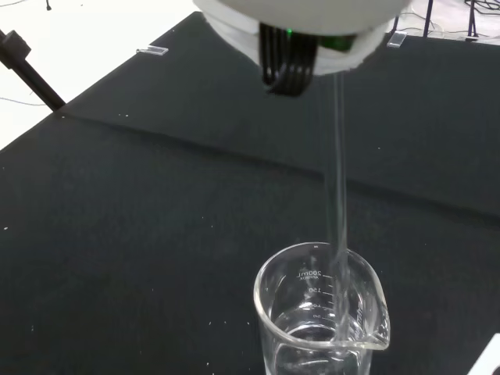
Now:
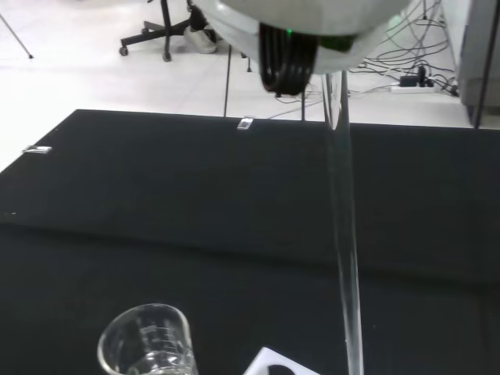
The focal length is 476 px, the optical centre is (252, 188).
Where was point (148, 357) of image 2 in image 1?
[304, 308]
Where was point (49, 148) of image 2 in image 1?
[165, 50]
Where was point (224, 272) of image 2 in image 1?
[381, 215]
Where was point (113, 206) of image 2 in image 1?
[238, 120]
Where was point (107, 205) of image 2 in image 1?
[231, 118]
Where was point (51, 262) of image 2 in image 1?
[169, 175]
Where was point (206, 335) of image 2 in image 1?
hidden
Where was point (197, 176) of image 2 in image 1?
[338, 96]
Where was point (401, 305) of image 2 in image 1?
out of view
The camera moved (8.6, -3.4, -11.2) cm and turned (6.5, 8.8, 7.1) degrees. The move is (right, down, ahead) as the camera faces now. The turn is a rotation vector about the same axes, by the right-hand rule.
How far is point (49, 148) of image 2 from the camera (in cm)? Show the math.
Same point in image 1: (165, 50)
Lens distortion: small
Without the rotation = (165, 50) rotated by (-6.5, -8.8, -7.1) degrees = (76, 119)
Parallax in y = 119 - 148 = -29 px
Pixels from centre = 119 - 188 = -69 px
Depth = (focal length · move down - pixels from centre · move ahead) / parallax = (476 · (-3.4) - (-69) · (-11.2)) / (-29) = (-1618.4 - 772.8) / (-29) = -2391.2 / (-29) = 82.5 cm
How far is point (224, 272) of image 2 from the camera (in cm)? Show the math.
Same point in image 1: (381, 215)
Lens distortion: small
Without the rotation = (381, 215) rotated by (-6.5, -8.8, -7.1) degrees = (312, 257)
Parallax in x = 312 - 224 = 88 px
Pixels from centre = 312 - 252 = 60 px
Depth = (focal length · move right - pixels from centre · move ahead) / parallax = (476 · 8.6 - 60 · (-11.2)) / 88 = (4093.6 - (-672)) / 88 = 4765.6 / 88 = 54.2 cm
